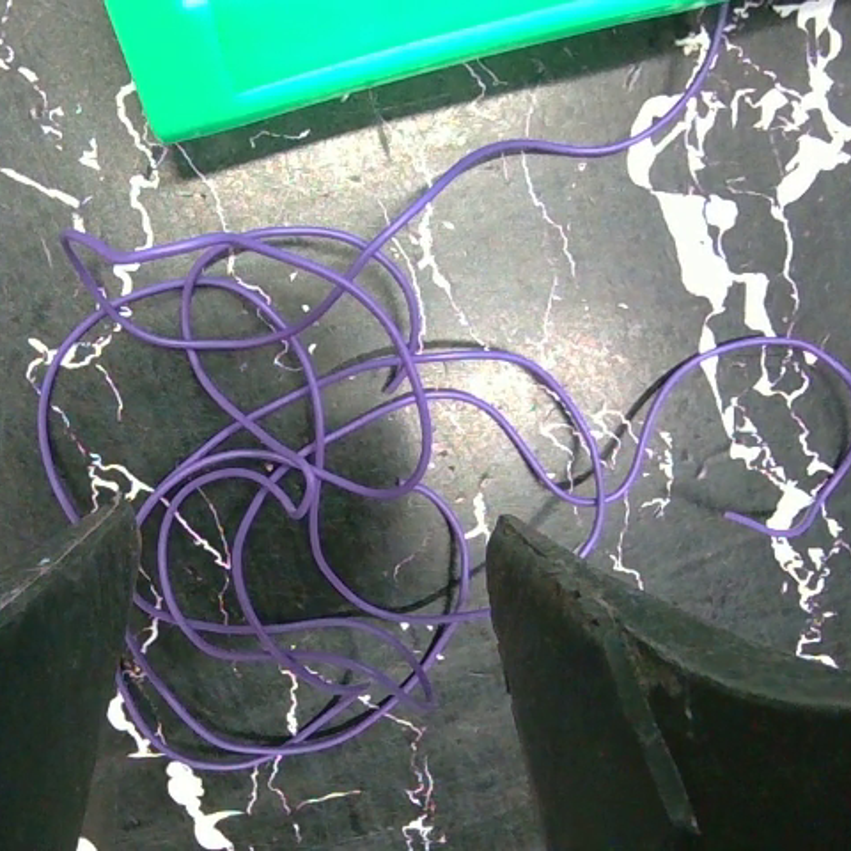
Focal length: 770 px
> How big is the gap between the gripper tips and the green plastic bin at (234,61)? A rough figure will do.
Something like 3 in.
